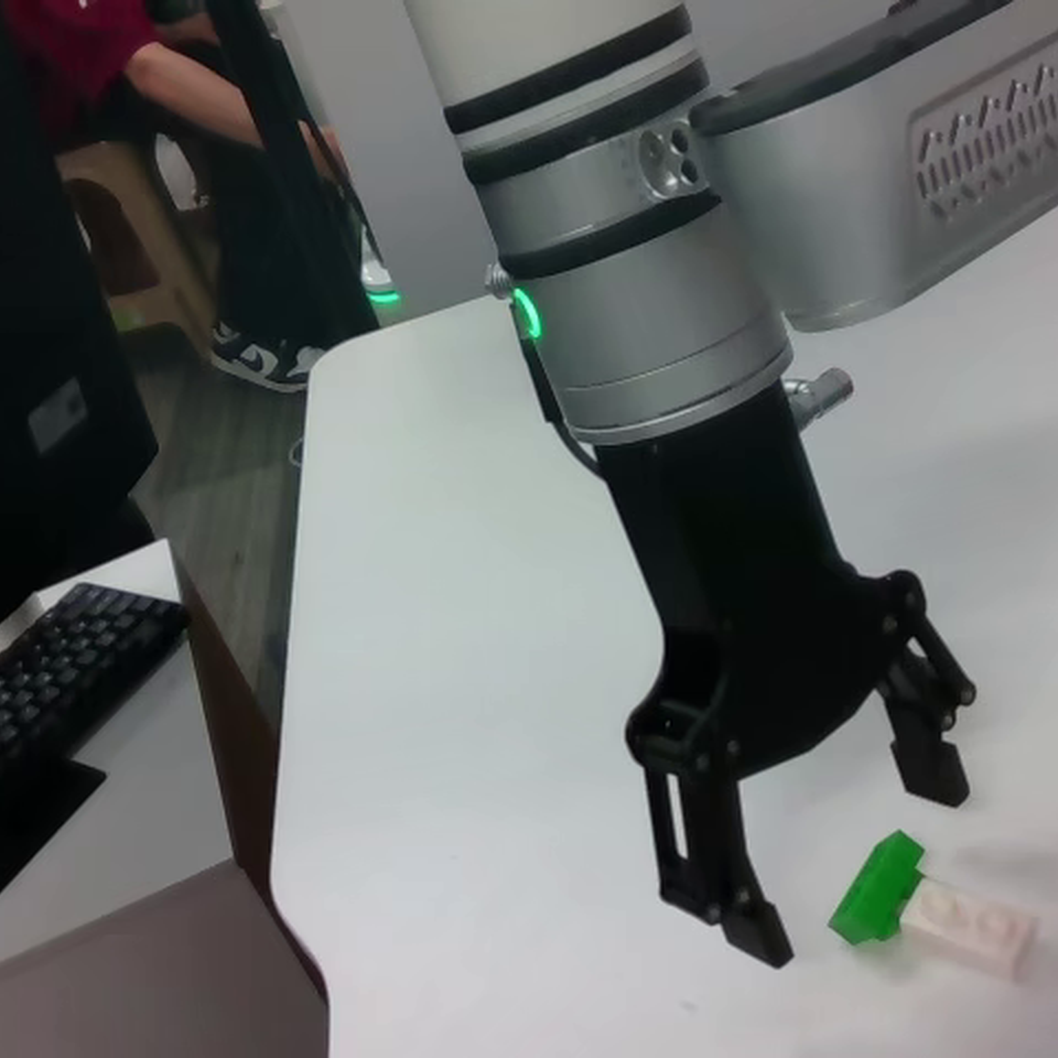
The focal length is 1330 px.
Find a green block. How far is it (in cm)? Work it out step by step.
Position in the image: (867, 915)
Endpoints: (853, 944), (914, 842)
Size in the image = sqrt((914 - 853)**2 + (944 - 842)**2) = 119 px
Physical size ~ 3.4 cm
Distance = focal length * physical size / size in the image = 1330 * 3.4 / 119 = 38.0 cm
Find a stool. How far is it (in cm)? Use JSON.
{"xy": [146, 265], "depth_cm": 243.8}
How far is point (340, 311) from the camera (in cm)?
122.5
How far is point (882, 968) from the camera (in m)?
0.372
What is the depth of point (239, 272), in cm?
226.5
